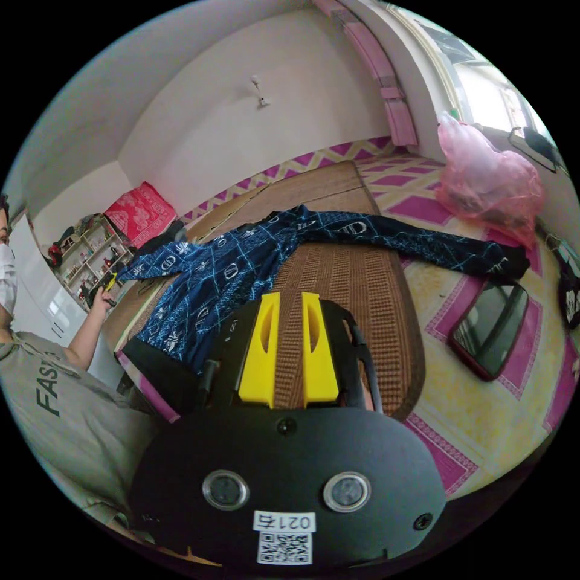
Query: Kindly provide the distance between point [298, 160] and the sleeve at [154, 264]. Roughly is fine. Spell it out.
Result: One thousand seven hundred one millimetres.
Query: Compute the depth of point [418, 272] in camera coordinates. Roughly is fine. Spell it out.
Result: Two hundred fifty-nine millimetres.
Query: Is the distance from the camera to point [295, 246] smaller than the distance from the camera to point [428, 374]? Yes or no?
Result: No.
